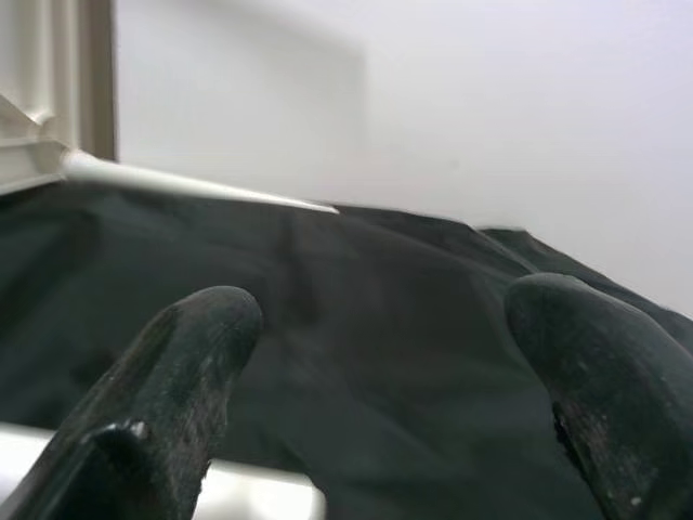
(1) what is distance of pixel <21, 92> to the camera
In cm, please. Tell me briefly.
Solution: In this image, the depth of pixel <21, 92> is roughly 49.6 cm.
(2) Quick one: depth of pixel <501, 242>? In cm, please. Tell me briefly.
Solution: Seen from the camera, pixel <501, 242> lies at a depth of 65.3 cm.
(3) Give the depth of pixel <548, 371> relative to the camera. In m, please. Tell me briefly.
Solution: The camera sees pixel <548, 371> at a depth of 0.079 m.
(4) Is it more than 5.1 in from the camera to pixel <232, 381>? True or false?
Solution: False
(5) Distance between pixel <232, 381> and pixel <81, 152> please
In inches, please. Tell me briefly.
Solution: The straight-line distance between pixel <232, 381> and pixel <81, 152> is 25.1 in.
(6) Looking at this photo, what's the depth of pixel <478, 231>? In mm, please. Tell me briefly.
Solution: Pixel <478, 231> appears at a camera distance of 702 mm.
